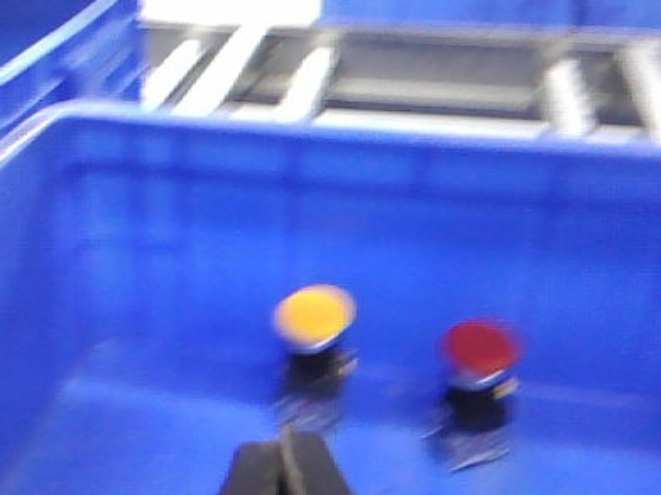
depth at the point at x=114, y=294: 19.7 inches
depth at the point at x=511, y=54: 37.0 inches
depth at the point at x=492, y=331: 16.5 inches
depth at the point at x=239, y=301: 19.3 inches
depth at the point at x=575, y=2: 43.7 inches
